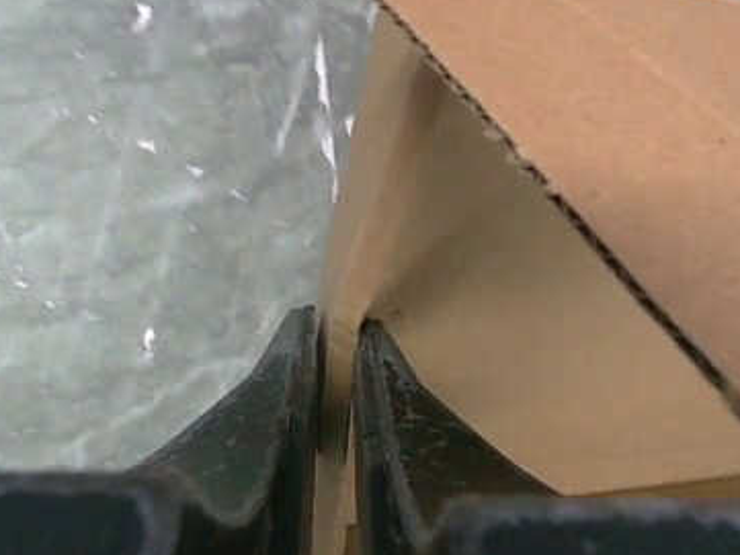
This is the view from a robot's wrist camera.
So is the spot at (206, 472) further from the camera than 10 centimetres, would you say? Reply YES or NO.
NO
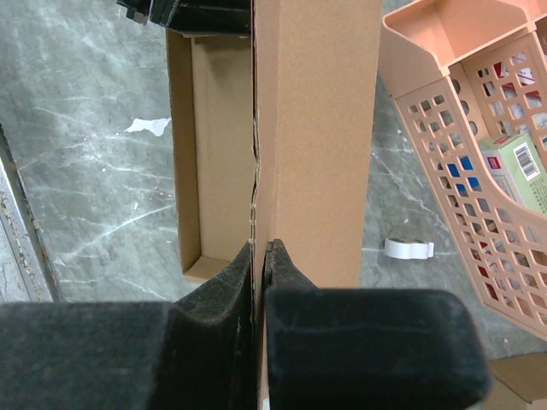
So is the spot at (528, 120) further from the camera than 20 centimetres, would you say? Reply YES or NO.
YES
